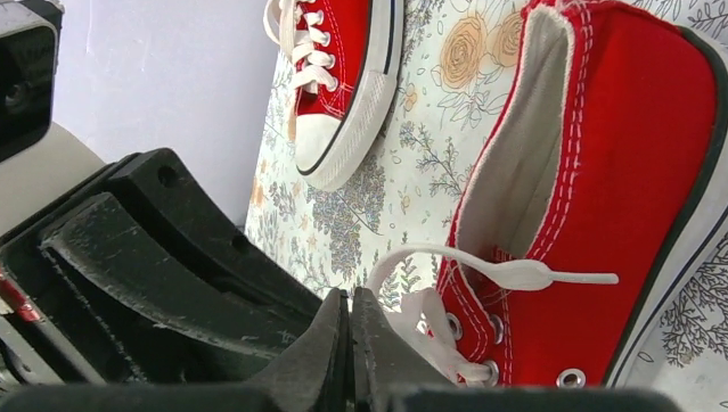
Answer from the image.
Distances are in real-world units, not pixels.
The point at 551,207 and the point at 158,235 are twelve centimetres apart.
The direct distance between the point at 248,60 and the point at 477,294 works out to sixty-one centimetres.
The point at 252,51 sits sixty-nine centimetres from the camera.
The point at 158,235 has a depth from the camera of fifteen centimetres.
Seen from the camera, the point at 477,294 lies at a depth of sixteen centimetres.
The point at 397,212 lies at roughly thirty-two centimetres from the camera.
